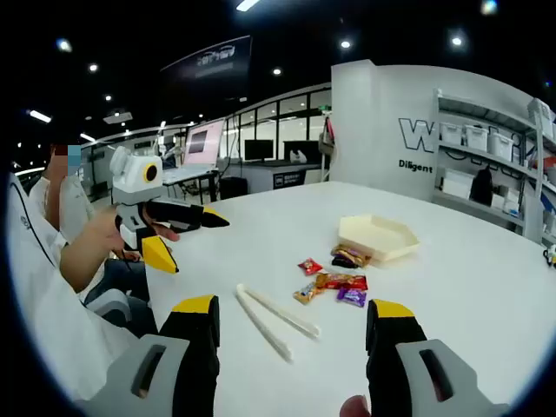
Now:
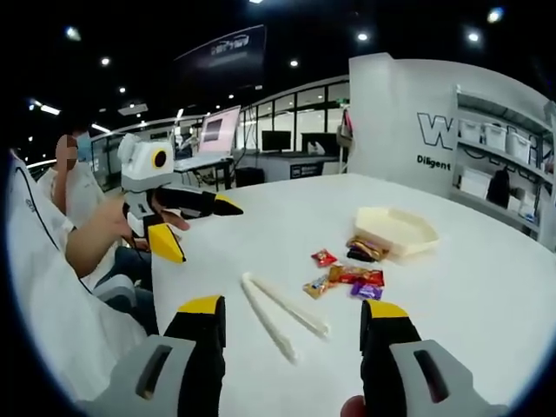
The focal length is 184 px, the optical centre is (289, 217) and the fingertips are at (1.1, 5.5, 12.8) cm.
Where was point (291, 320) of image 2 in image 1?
[285, 325]
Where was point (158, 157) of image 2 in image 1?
[149, 171]
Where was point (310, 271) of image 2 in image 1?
[298, 279]
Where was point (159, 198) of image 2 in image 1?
[149, 211]
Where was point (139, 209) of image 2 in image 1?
[132, 222]
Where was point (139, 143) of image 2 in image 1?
[130, 156]
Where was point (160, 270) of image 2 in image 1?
[155, 281]
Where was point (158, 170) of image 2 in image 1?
[149, 184]
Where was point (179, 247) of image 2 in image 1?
[172, 258]
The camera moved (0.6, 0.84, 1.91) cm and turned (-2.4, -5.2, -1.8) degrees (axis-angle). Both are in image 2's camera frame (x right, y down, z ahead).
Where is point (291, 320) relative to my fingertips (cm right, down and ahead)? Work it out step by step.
Match in image 1: (285, 325)
Lens distortion: too large to triangulate
Depth by eye ~ 18.8 cm
Right of the camera ~ 0.2 cm
Down from the camera ~ 11.8 cm
Offset = (right, down, depth) - fingertips = (0.2, 11.8, 18.8) - (1.1, 5.5, 12.8) = (-0.9, 6.3, 6.0) cm
Is that point where the fingertips would close? no
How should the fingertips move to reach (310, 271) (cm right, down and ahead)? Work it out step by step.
Match in image 1: (298, 279)
Lens distortion: small
Without the rotation = (298, 279) rotated by (2.4, 5.2, 1.8) degrees = (313, 272)
Parallax in x = 313 - 310 = 3 px, too small to triangulate
Depth by eye ~ 27.2 cm
Right of the camera ~ 3.3 cm
Down from the camera ~ 8.2 cm
Offset = (right, down, depth) - fingertips = (3.3, 8.2, 27.2) - (1.1, 5.5, 12.8) = (2.2, 2.7, 14.4) cm
Is that point where the fingertips would close? no
